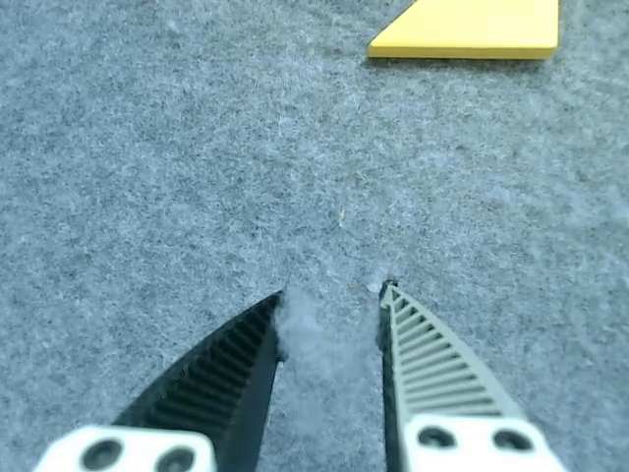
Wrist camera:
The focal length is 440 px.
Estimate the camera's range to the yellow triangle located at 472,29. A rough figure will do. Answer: The depth is 16 cm.
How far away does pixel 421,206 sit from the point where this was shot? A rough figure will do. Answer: Close to 17 cm.
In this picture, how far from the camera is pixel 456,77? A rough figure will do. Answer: About 17 cm from the camera.
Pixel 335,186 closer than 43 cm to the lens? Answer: Yes
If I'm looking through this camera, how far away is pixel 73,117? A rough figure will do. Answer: Its depth is about 19 cm.
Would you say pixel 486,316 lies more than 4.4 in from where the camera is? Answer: Yes
